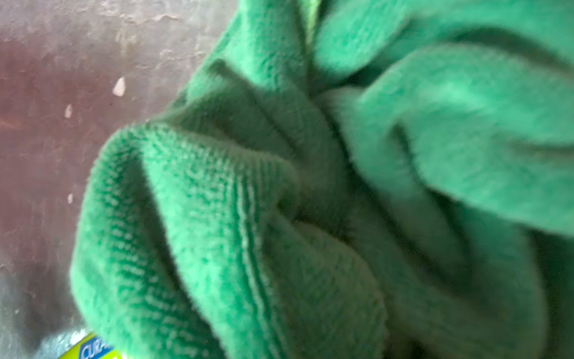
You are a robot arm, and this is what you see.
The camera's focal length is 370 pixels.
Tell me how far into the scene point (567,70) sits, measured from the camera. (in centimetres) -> 6.3 cm
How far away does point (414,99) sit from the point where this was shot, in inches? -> 2.9 in
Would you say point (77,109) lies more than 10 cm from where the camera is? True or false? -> true
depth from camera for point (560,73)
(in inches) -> 2.5 in
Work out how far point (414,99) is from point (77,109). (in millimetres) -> 185 mm
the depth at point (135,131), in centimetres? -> 7.3 cm
